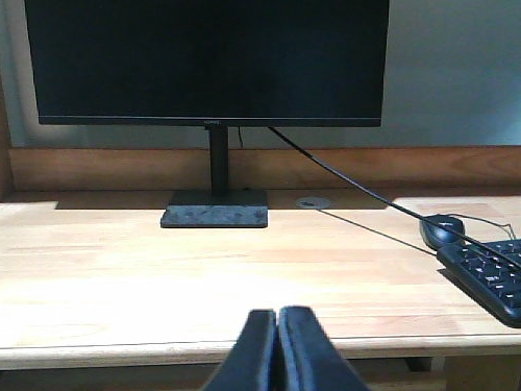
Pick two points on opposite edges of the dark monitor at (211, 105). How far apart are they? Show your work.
Real span: about 52.9 cm
Edge pixels: (36, 105), (381, 105)
Span in pixels = 381 - 36 = 345 px
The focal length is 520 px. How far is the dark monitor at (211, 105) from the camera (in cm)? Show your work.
Depth = focal length * real span / span in pixels = 520 * 52.9 / 345 = 79.7 cm
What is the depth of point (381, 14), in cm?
77.4
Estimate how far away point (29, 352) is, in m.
0.51
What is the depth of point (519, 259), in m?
0.66
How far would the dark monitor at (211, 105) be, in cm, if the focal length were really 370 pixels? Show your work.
Depth = focal length * real span / span in pixels = 370 * 52.9 / 345 = 56.7 cm
